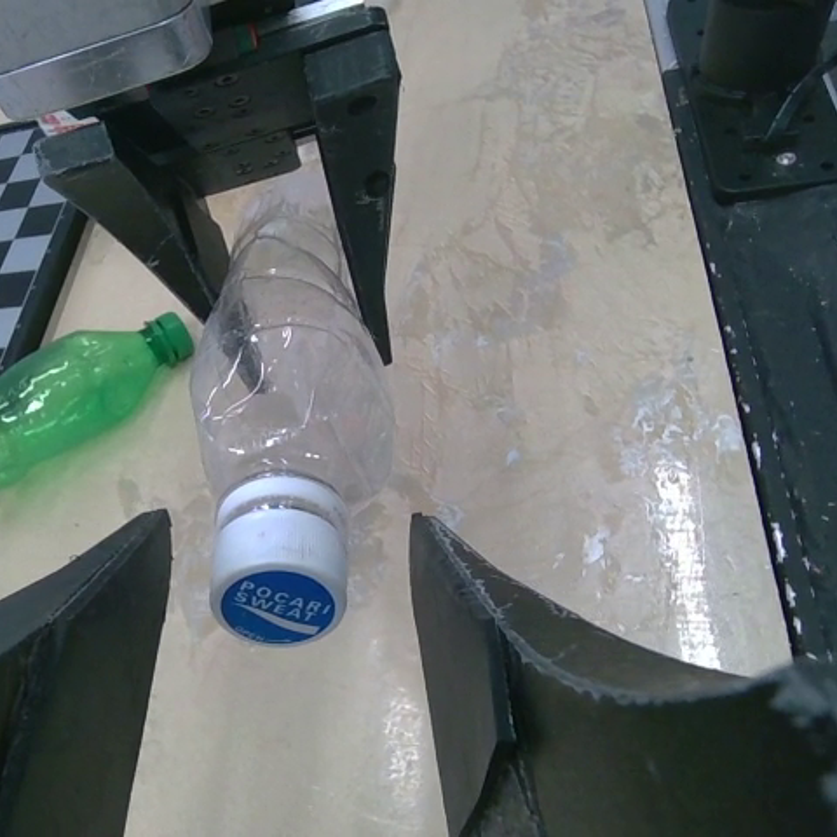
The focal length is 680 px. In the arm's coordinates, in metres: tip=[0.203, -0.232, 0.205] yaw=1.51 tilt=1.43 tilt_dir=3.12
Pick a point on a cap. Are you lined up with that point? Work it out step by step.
Cap: at (281, 550)
Where the gripper would land if lowered vertically: (287, 536)
Gap right in the image ≈ 0.001 m
Gap up in the image ≈ -0.007 m
Image right, in the arm's axes = (cos(yaw), sin(yaw)) = (cos(1.51), sin(1.51)) = (0.061, 0.998)
Image up, in the arm's axes = (-sin(yaw), cos(yaw)) = (-0.998, 0.061)
Move = gap right × image right + gap up × image up = 0.001 × (0.061, 0.998) + (-0.007) × (-0.998, 0.061) = (0.007, 0.001) m
Goal = tip + move = (0.203, -0.232) + (0.007, 0.001) = (0.210, -0.231) m
Length of the move = √(0.007² + 0.001²) = 0.007 m
Lined up (within 0.02 m)? 0.007 < 0.02, so yes
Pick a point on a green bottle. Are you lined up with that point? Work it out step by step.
Green bottle: at (72, 391)
Where the gripper would land if lowered vertically: (287, 536)
Gap right in the image ≈ -0.189 m
Gap up in the image ≈ 0.175 m
Image right, in the arm's axes = (cos(yaw), sin(yaw)) = (cos(1.51), sin(1.51)) = (0.061, 0.998)
Image up, in the arm's axes = (-sin(yaw), cos(yaw)) = (-0.998, 0.061)
Move = gap right × image right + gap up × image up = -0.189 × (0.061, 0.998) + 0.175 × (-0.998, 0.061) = (-0.186, -0.178) m
Goal = tip + move = (0.203, -0.232) + (-0.186, -0.178) = (0.017, -0.410) m
Length of the move = √((-0.186)² + (-0.178)²) = 0.257 m
Lined up (within 0.02 m)? 0.257 ≥ 0.02, so no
